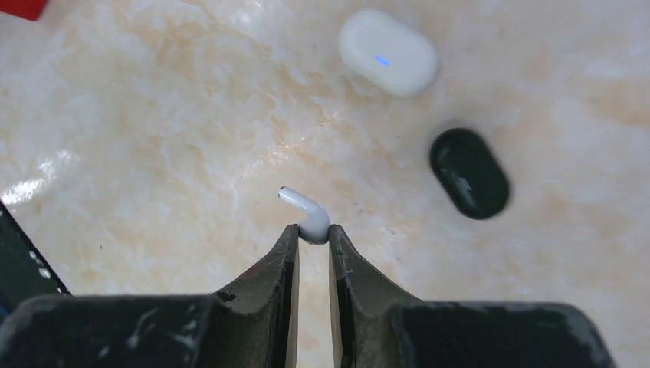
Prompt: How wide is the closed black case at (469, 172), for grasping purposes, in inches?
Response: 1.4 in wide.

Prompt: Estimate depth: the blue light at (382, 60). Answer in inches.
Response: The camera is 8.2 in from the blue light at (382, 60).

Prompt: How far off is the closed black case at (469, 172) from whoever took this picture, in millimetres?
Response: Approximately 214 mm.

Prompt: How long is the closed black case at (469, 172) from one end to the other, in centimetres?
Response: About 6.5 cm, I think.

